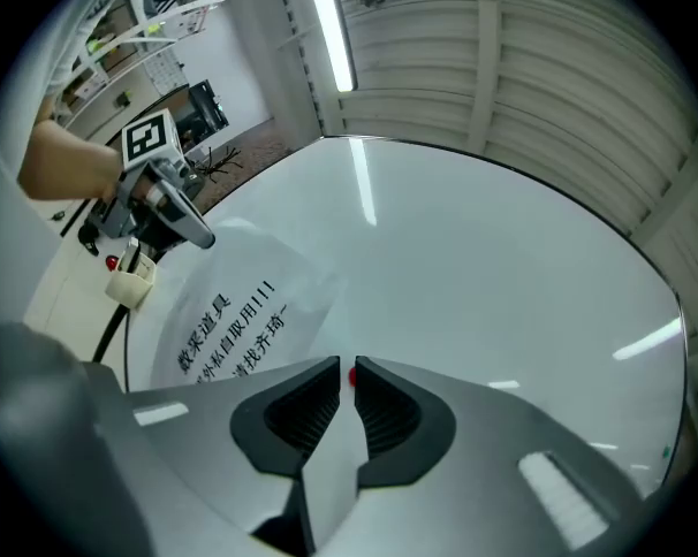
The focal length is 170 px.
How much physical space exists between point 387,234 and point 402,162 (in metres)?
0.195

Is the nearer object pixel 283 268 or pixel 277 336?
pixel 277 336

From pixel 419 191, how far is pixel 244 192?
415mm

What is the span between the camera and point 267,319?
18.8 cm

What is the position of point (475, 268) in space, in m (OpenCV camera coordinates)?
(0.133, -0.010, 0.160)

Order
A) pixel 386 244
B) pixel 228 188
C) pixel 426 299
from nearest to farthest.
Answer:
pixel 426 299 < pixel 386 244 < pixel 228 188

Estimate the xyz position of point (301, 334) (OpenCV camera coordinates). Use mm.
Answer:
(-49, 58, 172)

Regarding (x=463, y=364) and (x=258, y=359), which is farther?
(x=258, y=359)

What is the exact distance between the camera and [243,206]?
0.345 metres

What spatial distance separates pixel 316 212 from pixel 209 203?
2268mm

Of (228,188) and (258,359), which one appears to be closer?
(258,359)

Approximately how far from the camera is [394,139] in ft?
1.169

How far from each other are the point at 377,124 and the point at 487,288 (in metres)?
1.912

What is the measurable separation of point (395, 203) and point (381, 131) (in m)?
1.745

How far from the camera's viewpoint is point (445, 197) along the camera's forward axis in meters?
0.220

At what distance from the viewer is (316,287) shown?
7.72 inches

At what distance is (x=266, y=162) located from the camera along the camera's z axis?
5.921ft

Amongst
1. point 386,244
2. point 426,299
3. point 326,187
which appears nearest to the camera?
point 426,299

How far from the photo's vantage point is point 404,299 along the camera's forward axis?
165mm

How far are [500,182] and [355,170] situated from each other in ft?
0.867

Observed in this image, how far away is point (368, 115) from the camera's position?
4.290 ft

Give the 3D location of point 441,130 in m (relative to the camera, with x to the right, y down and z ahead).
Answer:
(0.734, -1.174, 1.024)

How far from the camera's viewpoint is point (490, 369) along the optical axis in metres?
0.113
